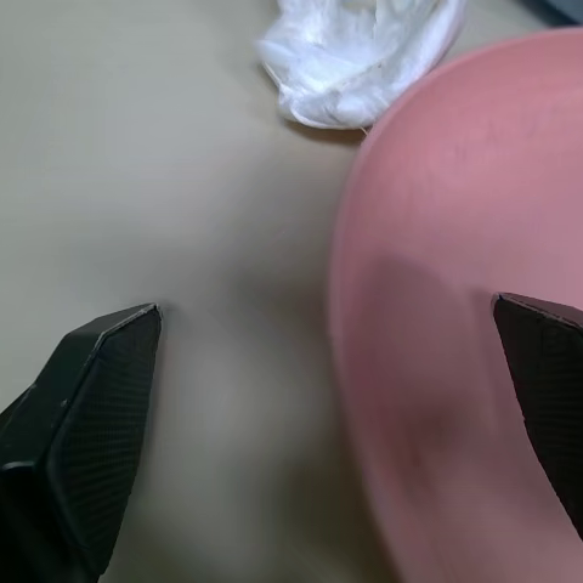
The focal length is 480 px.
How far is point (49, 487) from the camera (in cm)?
5.7
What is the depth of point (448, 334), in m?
0.110
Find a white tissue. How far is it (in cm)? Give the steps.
Location: (339, 57)
Endpoints: (264, 64), (435, 64)
Span in the image = 435 - 264 = 171 px
True span ~ 4.8 cm
Depth = focal length * true span / span in the image = 480 * 4.8 / 171 = 13.5 cm
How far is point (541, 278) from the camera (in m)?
0.124
